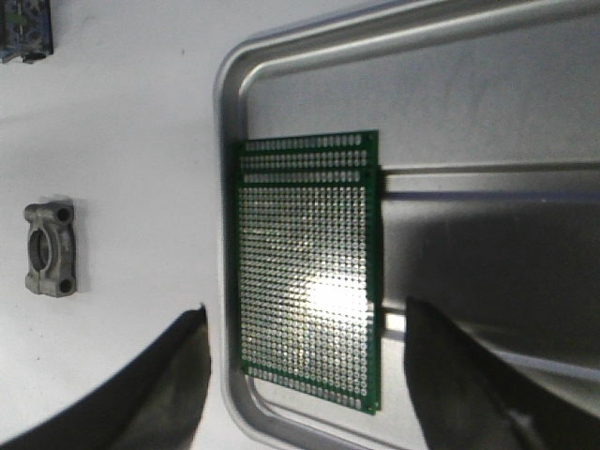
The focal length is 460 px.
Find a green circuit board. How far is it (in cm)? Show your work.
Position in the image: (307, 189)
Opposite edges: (307, 136), (309, 393)
Size in pixels = √((309 - 307)² + (393 - 136)²) = 257 px
Physical size ≈ 9.3 cm
Distance from the camera = focal length · physical size / size in pixels = 460 · 9.3 / 257 = 16.6 cm
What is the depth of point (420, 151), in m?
0.14
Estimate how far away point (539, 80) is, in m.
0.12
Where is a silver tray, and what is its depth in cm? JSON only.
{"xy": [478, 93], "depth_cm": 12.5}
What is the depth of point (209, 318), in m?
0.20
